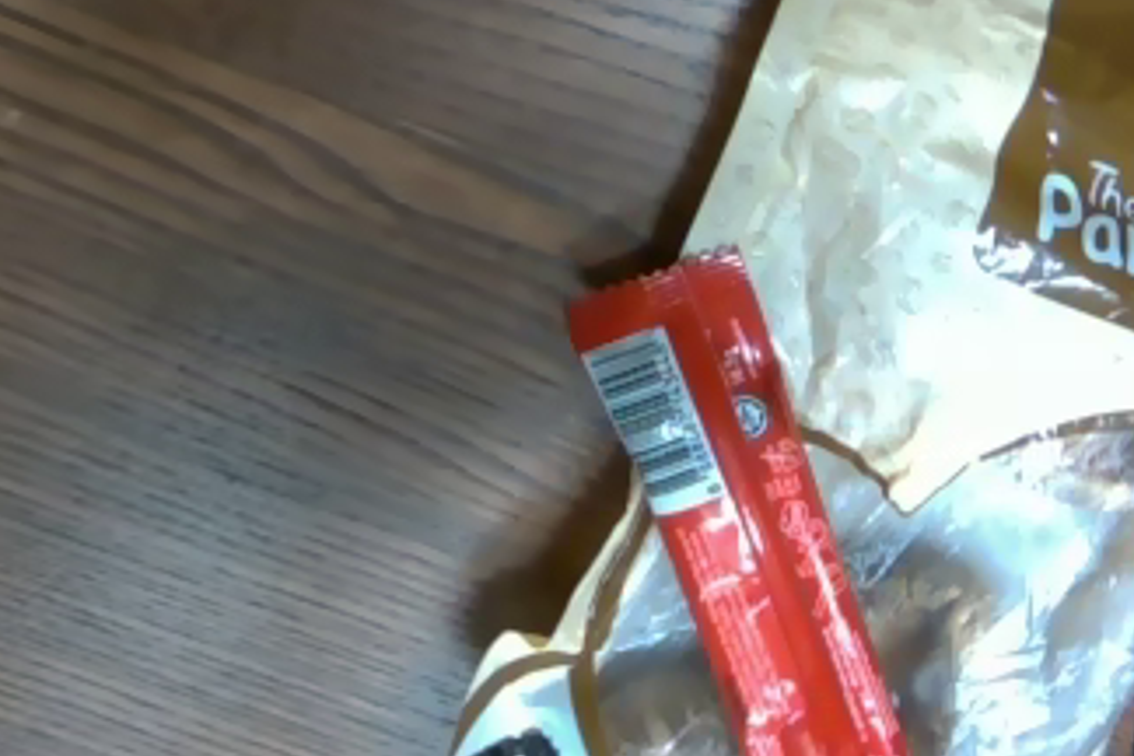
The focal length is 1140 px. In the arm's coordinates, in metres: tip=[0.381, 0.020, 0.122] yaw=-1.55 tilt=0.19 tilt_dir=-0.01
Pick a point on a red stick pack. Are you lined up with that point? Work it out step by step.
Red stick pack: at (673, 341)
Going straight down, the gripper lands at: (512, 279)
Error right in the picture ≈ 0.029 m
Error up in the picture ≈ -0.006 m
Picture right, in the arm's axes = (cos(yaw), sin(yaw)) = (cos(-1.55), sin(-1.55)) = (0.021, -1.000)
Picture up, in the arm's axes = (-sin(yaw), cos(yaw)) = (1.000, 0.021)
Move = error right × picture right + error up × picture up = 0.029 × (0.021, -1.000) + (-0.006) × (1.000, 0.021) = (-0.005, -0.029) m
New position = tip + move = (0.381, 0.020) + (-0.005, -0.029) = (0.376, -0.009) m
Length of the move = √((-0.005)² + (-0.029)²) = 0.029 m
Lined up (within 0.02 m)? 0.029 ≥ 0.02, so no
